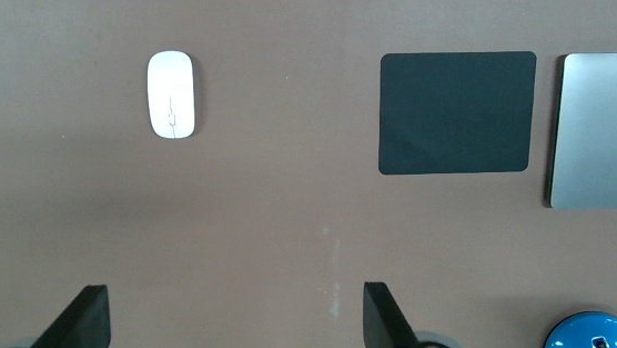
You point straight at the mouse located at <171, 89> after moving four inches to the left and three inches up.
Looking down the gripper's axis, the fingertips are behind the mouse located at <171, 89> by sixteen inches.
